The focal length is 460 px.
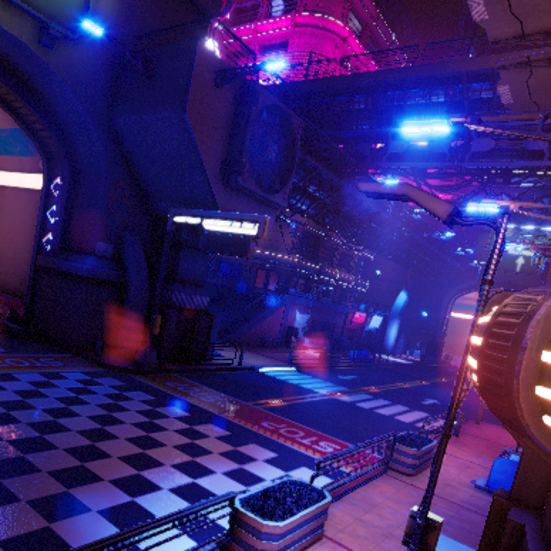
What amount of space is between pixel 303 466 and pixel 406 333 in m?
53.4

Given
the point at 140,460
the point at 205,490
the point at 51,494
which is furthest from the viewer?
the point at 140,460

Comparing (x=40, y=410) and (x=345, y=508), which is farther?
(x=40, y=410)

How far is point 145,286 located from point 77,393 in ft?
27.9

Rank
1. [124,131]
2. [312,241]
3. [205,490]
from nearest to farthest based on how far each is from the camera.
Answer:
[205,490] → [124,131] → [312,241]

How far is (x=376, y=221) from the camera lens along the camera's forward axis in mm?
38897

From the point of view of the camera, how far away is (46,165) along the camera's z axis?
23883 mm

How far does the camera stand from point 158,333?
22.1 meters

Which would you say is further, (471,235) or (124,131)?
(471,235)

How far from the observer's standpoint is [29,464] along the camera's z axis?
8814 mm

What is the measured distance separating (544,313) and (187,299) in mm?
22307

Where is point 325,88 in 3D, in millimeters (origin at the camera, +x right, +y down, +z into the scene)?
(3124, -12124, 33313)

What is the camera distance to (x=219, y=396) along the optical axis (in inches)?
726

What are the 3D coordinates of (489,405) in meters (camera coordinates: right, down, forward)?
(1.25, 0.78, 2.72)

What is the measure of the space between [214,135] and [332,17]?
36654mm

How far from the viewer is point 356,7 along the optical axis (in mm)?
54037

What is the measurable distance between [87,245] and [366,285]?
4990cm

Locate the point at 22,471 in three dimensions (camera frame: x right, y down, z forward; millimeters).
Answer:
(-5229, 4039, 8446)

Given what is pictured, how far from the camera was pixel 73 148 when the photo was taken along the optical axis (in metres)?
22.5

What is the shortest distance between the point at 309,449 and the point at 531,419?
1289cm

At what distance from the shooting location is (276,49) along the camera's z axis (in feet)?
174

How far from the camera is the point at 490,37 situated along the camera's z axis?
47.8 ft

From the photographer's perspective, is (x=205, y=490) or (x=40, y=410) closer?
(x=205, y=490)
